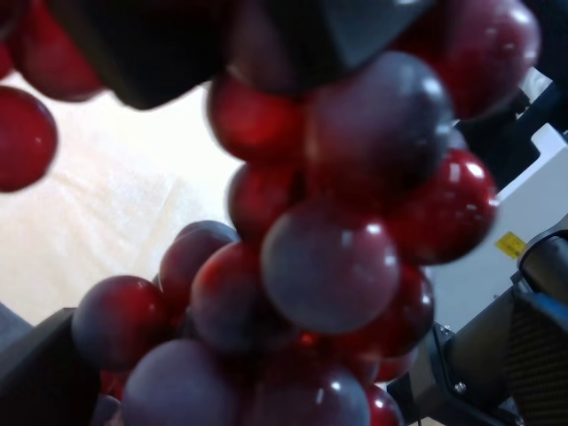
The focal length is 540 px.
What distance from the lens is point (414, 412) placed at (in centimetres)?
48.4

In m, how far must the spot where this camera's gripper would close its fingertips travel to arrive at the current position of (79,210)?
0.321

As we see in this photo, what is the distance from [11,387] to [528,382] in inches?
3.81

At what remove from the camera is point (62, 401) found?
103mm

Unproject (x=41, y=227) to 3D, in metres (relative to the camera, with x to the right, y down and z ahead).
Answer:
(-0.164, 0.009, 0.365)

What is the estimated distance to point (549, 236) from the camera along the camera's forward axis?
45.0 cm

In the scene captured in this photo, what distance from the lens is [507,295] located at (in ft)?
1.531

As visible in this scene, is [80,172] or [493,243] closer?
[80,172]

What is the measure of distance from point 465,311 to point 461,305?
0.010 meters

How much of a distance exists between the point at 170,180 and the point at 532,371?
42.7 cm

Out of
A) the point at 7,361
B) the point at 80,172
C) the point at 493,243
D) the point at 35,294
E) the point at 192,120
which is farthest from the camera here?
the point at 493,243

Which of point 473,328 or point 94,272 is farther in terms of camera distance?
point 473,328

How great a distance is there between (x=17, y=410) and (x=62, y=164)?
366 mm

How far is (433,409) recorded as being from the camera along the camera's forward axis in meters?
0.463

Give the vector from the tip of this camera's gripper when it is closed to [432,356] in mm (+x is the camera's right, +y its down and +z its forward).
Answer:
(126, 98, 363)

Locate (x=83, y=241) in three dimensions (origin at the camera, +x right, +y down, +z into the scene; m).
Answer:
(-0.142, 0.019, 0.380)

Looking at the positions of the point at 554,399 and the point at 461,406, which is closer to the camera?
the point at 554,399

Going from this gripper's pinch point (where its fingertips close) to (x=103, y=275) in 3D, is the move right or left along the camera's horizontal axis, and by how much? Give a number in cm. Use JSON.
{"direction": "left", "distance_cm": 12.9}

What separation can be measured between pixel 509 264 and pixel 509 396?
1.190 ft

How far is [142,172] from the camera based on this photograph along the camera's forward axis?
0.483m

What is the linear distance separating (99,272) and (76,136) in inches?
5.71

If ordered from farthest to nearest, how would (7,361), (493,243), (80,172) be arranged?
(493,243) > (80,172) > (7,361)

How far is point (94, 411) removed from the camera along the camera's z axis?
0.117 metres

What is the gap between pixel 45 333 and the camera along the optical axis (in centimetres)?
10.3

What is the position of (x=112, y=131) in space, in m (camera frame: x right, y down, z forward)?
(-0.159, -0.075, 0.496)

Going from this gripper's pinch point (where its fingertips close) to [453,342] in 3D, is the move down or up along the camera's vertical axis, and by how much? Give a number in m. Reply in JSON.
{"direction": "down", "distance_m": 0.088}

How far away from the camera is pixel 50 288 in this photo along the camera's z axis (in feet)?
1.102
